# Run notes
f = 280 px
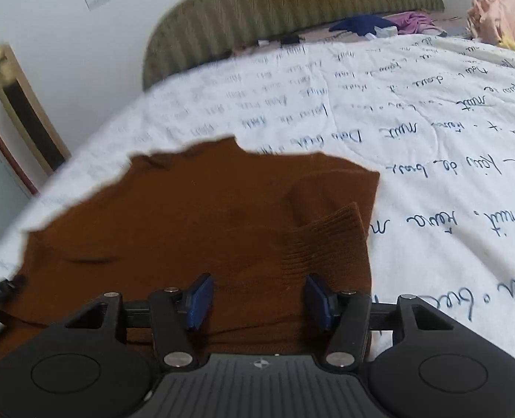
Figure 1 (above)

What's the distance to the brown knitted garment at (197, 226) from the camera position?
It's about 10.0 in away.
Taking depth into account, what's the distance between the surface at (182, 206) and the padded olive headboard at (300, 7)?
Roughly 51.1 in in a straight line.
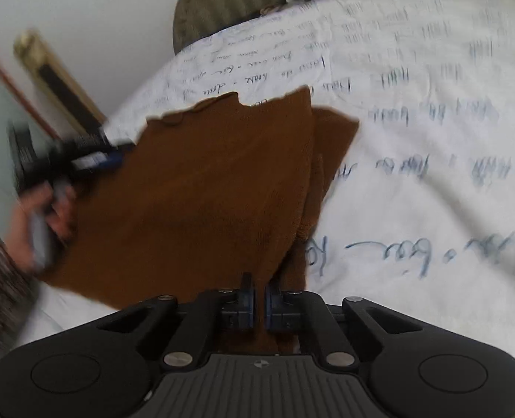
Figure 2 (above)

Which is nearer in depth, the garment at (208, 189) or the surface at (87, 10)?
I'd say the garment at (208, 189).
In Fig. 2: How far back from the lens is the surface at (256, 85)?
14.2 in, roughly.
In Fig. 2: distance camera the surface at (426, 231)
The depth is 5.3 in.
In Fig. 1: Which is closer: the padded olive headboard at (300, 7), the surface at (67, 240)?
The surface at (67, 240) is in front.
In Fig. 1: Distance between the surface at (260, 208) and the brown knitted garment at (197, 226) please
My estimate is 2.4 in.
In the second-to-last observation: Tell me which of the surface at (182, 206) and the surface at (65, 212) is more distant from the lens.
Farther: the surface at (65, 212)
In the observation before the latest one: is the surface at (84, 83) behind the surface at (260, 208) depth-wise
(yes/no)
yes
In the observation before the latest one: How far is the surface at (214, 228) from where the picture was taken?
Somewhere near 9.7 in.
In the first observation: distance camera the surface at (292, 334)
It's 5.7 in away.
